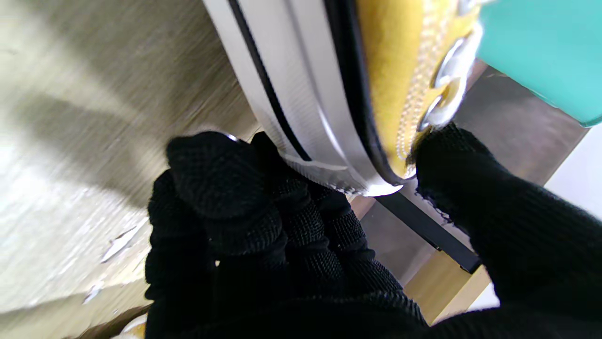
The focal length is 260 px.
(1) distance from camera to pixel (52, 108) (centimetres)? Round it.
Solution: approximately 7 cm
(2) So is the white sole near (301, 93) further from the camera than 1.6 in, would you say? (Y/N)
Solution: Y
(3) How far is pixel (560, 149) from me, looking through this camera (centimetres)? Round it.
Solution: approximately 39 cm
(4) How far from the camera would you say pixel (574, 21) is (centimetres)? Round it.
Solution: approximately 17 cm
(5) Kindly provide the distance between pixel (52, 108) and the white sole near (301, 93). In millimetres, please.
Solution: approximately 65 mm
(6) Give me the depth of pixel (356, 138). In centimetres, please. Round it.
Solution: approximately 6 cm
